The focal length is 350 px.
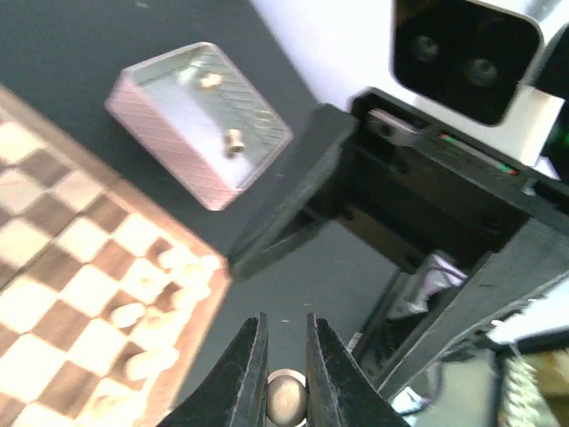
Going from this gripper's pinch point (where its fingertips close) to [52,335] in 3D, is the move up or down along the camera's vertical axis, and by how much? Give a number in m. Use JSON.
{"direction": "down", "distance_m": 0.049}

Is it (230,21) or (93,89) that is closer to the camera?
(93,89)

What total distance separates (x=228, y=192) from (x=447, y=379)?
0.50m

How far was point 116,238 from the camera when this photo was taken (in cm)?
29.3

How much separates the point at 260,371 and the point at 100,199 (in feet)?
0.91

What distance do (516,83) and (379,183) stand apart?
6.9 centimetres

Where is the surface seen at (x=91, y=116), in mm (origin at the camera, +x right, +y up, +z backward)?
(-200, 102, -356)

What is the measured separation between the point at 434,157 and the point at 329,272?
39.1 centimetres

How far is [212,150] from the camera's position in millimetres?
449

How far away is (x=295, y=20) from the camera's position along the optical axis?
2.457 ft

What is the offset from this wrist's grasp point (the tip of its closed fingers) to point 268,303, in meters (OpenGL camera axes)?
(-0.021, -0.069, -0.309)

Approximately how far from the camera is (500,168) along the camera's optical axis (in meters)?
0.13

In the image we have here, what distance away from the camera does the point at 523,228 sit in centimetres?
11.0

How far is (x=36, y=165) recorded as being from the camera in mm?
275

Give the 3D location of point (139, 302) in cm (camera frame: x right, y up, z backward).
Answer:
(-12.0, -7.1, -28.3)

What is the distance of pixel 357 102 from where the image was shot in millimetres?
152

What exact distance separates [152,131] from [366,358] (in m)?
0.39

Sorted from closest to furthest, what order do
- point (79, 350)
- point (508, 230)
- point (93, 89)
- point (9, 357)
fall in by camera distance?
point (508, 230)
point (9, 357)
point (79, 350)
point (93, 89)

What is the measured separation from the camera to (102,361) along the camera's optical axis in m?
0.25

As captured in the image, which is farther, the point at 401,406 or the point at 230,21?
the point at 230,21

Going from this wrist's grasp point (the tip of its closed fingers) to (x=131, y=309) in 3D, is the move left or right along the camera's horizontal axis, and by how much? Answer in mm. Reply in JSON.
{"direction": "left", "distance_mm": 122}

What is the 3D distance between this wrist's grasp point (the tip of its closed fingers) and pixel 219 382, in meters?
0.04

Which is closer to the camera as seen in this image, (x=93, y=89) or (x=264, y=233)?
(x=264, y=233)

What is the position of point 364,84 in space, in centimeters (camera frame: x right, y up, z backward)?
(16.3, 27.1, -72.0)

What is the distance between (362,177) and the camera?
16.7 centimetres

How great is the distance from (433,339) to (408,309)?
0.51m

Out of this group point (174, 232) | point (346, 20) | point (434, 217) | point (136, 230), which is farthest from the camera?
point (346, 20)
